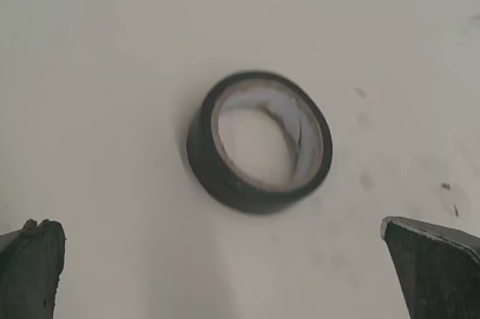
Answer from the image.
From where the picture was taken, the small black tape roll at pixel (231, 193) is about 15 cm away.
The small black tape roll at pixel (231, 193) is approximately 5 cm in width.
